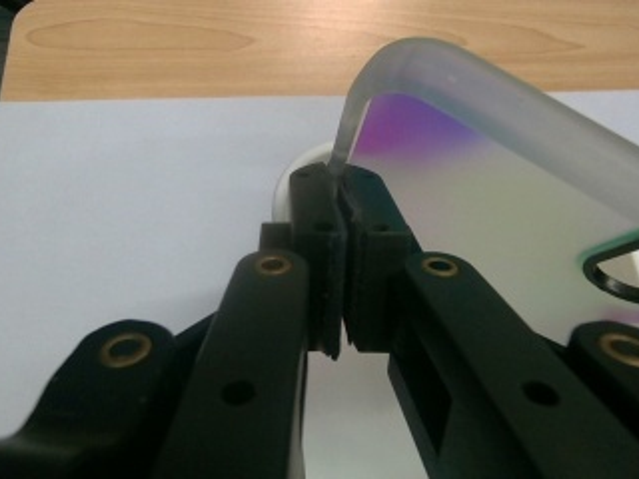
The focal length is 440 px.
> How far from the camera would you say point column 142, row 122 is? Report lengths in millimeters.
Maybe 223 millimeters.
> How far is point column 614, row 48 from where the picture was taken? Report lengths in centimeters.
It's roughly 31.2 centimeters from the lens.
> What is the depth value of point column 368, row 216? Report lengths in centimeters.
Looks like 9.4 centimeters.
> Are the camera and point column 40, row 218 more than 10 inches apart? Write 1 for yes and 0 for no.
0
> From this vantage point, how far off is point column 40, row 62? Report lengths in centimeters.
It's 25.3 centimeters away.
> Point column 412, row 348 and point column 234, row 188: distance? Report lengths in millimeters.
Roughly 155 millimeters.
